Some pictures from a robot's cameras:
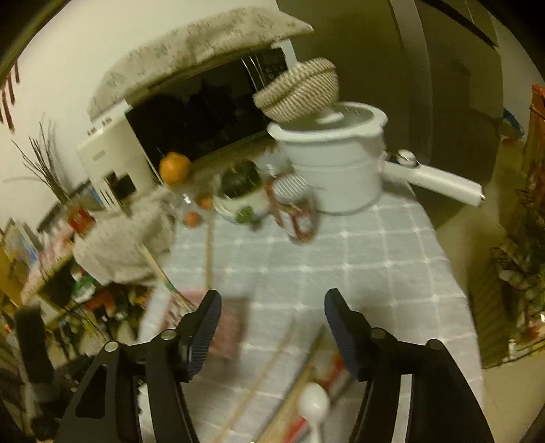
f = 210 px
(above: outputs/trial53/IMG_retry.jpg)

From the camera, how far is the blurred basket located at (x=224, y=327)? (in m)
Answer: 0.266
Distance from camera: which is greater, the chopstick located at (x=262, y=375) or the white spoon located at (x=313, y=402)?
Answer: chopstick
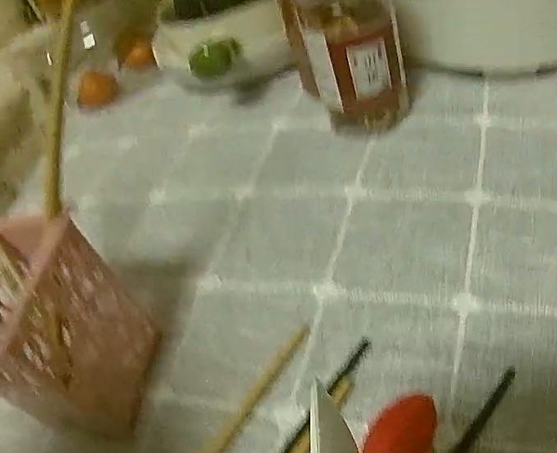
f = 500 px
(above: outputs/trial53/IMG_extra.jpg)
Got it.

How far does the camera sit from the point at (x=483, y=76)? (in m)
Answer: 0.341
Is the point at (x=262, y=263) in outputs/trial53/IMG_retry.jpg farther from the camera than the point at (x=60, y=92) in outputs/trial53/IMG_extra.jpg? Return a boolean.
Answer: True
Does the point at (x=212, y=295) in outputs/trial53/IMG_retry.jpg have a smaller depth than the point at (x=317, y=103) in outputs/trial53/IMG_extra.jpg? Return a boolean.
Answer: True
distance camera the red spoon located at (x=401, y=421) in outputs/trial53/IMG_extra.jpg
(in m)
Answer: 0.193
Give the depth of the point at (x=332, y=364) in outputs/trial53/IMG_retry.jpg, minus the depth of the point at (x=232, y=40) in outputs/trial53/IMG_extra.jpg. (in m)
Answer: -0.139
